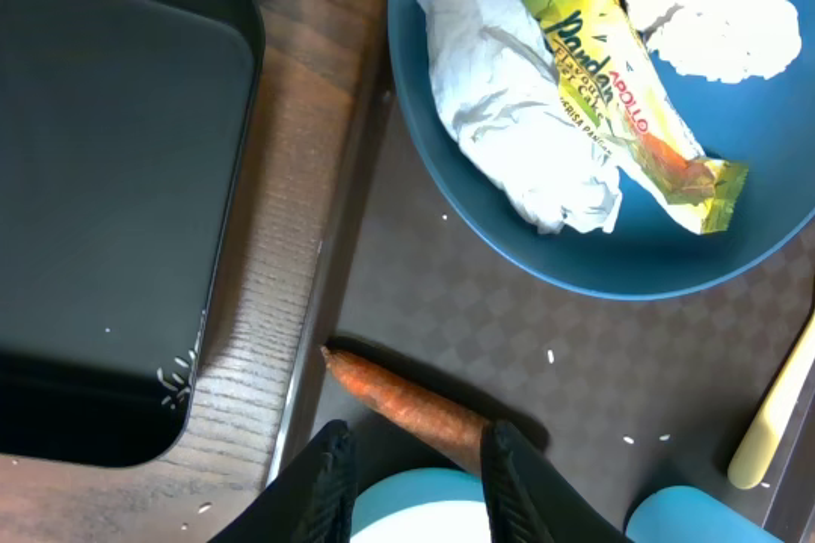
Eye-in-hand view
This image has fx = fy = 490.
1. Is there more horizontal room between the yellow-green wrapper and the left edge of the photo than between it and the right edge?
A) yes
B) no
A
2. Which side edge, right or left, would the yellow-green wrapper leave the frame through if it took the longest horizontal path out?
A) left
B) right
A
3. If you swept your eyes down from the top edge of the picture, which of the yellow-green wrapper or the brownish carrot would you come to first?
A) the yellow-green wrapper
B) the brownish carrot
A
